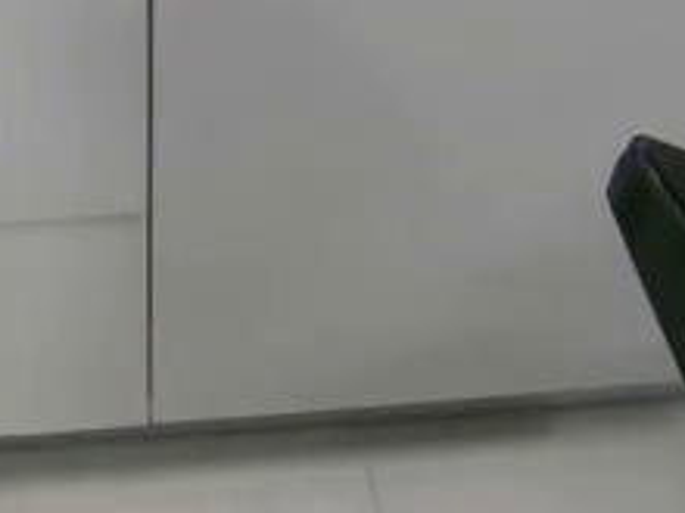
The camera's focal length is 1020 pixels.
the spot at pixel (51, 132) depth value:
46.9 cm
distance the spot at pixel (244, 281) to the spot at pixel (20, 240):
13.2 cm
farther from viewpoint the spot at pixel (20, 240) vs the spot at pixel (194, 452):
The spot at pixel (194, 452)
